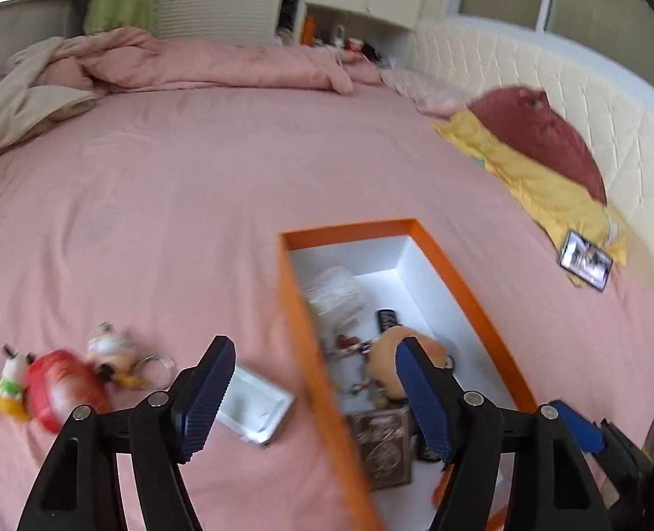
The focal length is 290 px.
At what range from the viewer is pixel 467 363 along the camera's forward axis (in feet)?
0.67

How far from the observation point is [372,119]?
67.8cm

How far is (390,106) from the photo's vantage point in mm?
860

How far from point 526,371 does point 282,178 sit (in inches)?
15.36

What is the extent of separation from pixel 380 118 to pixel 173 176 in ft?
1.92

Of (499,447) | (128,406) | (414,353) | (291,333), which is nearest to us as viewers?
(499,447)

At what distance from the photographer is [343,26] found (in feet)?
3.91

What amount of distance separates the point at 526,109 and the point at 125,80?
1143 mm

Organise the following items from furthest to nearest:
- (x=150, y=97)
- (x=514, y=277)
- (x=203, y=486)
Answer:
1. (x=150, y=97)
2. (x=514, y=277)
3. (x=203, y=486)

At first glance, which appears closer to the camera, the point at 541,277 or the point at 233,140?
the point at 541,277

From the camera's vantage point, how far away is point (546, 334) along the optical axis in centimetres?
27.5

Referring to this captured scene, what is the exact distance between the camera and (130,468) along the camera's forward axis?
0.12 m

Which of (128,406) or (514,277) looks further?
(514,277)

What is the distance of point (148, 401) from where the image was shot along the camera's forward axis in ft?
0.21

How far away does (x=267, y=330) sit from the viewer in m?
0.22

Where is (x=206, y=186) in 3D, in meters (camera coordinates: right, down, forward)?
(-0.156, -0.104, 0.338)

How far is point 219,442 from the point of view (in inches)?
5.97

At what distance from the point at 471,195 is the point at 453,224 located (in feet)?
0.48

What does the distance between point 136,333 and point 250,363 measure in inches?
3.88

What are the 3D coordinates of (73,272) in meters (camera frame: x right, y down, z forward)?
(-0.255, 0.006, 0.203)

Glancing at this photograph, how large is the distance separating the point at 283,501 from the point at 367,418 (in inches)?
3.12

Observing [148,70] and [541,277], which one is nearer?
[541,277]

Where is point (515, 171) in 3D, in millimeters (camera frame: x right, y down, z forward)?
(453, -224, 546)
